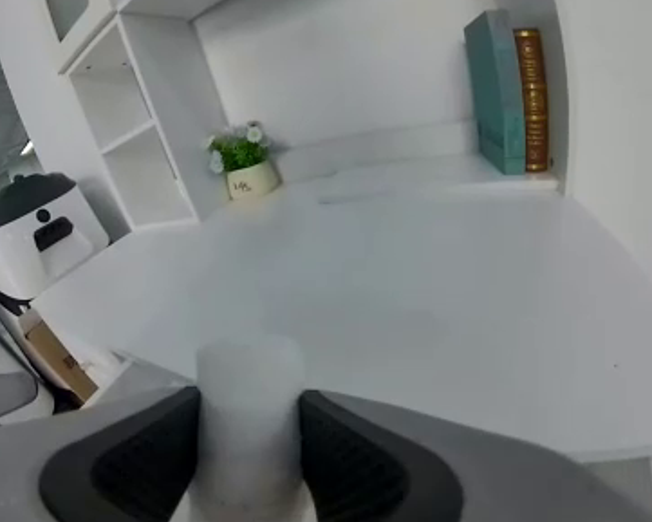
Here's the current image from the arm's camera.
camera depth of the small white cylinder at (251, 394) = 0.095 metres
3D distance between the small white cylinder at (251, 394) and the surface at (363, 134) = 0.624 metres
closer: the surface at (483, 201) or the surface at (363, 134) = the surface at (483, 201)
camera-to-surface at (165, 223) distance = 0.614 metres
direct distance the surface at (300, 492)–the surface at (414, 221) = 0.344 metres
